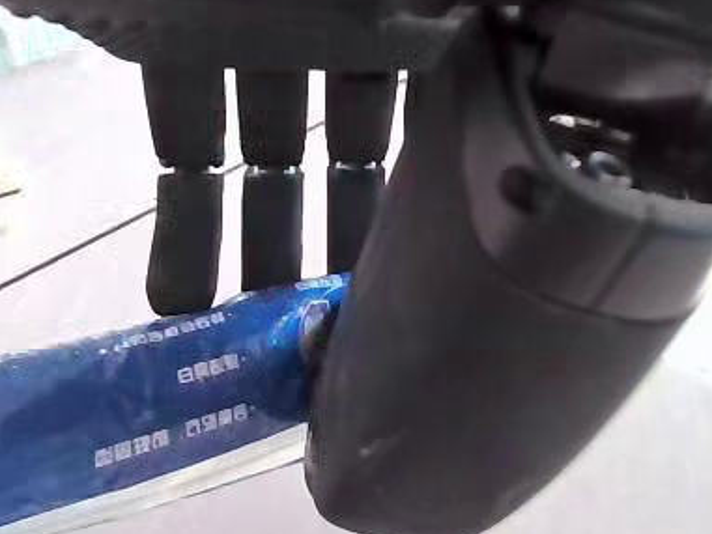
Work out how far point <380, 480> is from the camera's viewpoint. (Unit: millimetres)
About 77 mm
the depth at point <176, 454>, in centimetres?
About 10.0 cm
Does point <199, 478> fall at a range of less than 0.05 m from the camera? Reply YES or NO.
NO
